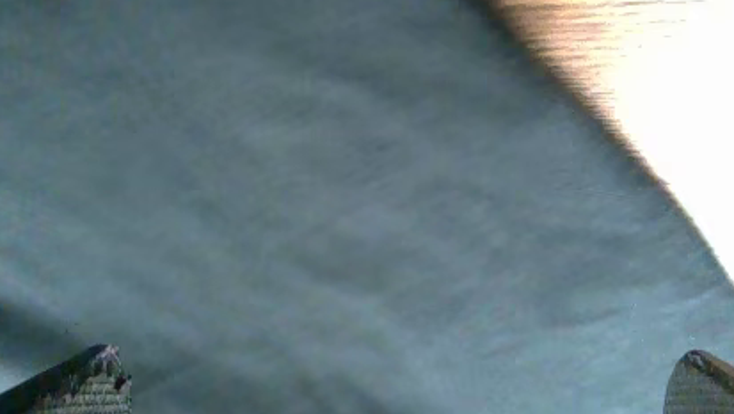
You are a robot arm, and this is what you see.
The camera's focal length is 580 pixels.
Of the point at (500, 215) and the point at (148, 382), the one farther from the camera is the point at (148, 382).
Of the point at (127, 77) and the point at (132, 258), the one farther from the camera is the point at (132, 258).
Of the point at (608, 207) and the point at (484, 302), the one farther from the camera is the point at (484, 302).
